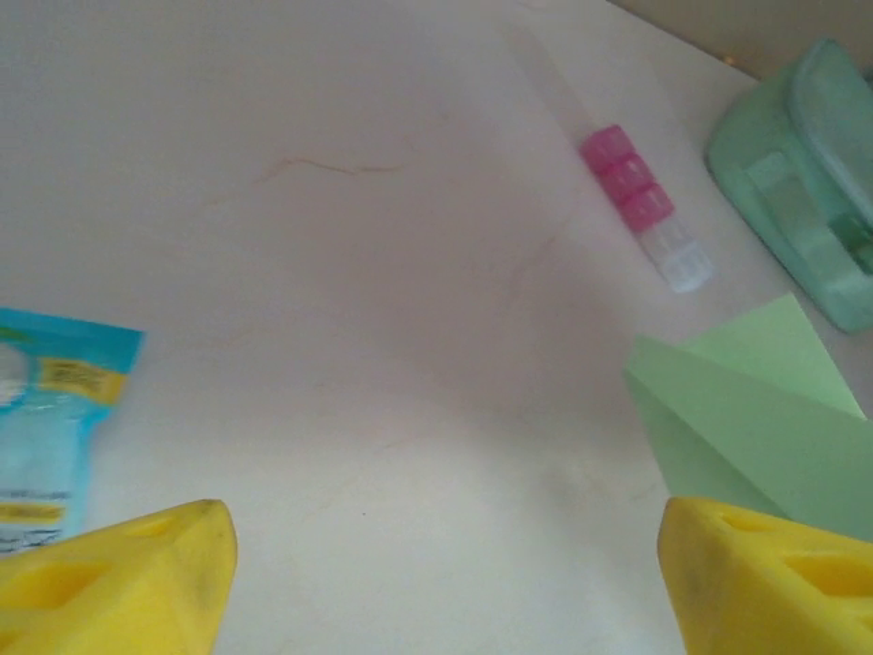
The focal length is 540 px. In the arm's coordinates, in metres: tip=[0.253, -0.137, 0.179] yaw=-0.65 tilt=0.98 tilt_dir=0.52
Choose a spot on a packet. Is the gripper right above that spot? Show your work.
Packet: pixel (48, 410)
Where the gripper would land: (251, 552)
Error right in the picture: about -0.082 m
Error up in the picture: about 0.046 m
Picture right, in the arm's axes = (cos(yaw), sin(yaw)) = (cos(-0.65), sin(-0.65)) = (0.796, -0.605)
Picture up, in the arm's axes = (-sin(yaw), cos(yaw)) = (0.605, 0.796)
Move = error right * picture right + error up * picture up = -0.082 * (0.796, -0.605) + 0.046 * (0.605, 0.796) = (-0.037, 0.086) m
New position = tip + move = (0.253, -0.137) + (-0.037, 0.086) = (0.216, -0.051) m
Distance to move = sqrt((-0.037)^2 + 0.086^2) = 0.094 m
Lined up (within 0.02 m)? 0.094 >= 0.02, so no
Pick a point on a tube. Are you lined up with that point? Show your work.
Tube: pixel (647, 209)
Where the gripper would land: (251, 552)
Error right in the picture: about 0.263 m
Error up in the picture: about 0.246 m
Picture right, in the arm's axes = (cos(yaw), sin(yaw)) = (cos(-0.65), sin(-0.65)) = (0.796, -0.605)
Picture up, in the arm's axes = (-sin(yaw), cos(yaw)) = (0.605, 0.796)
Move = error right * picture right + error up * picture up = 0.263 * (0.796, -0.605) + 0.246 * (0.605, 0.796) = (0.358, 0.037) m
New position = tip + move = (0.253, -0.137) + (0.358, 0.037) = (0.611, -0.100) m
Distance to move = sqrt(0.358^2 + 0.037^2) = 0.360 m
Lined up (within 0.02 m)? 0.360 >= 0.02, so no
